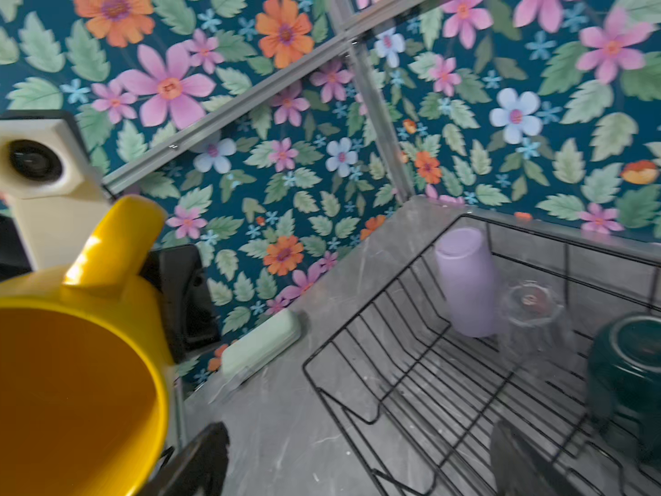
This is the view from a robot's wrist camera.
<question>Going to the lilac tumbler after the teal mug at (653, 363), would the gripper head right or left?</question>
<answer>Left</answer>
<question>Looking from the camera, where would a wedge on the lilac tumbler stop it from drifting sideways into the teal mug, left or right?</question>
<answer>Right</answer>
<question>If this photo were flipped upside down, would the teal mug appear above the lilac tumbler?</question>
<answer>Yes</answer>
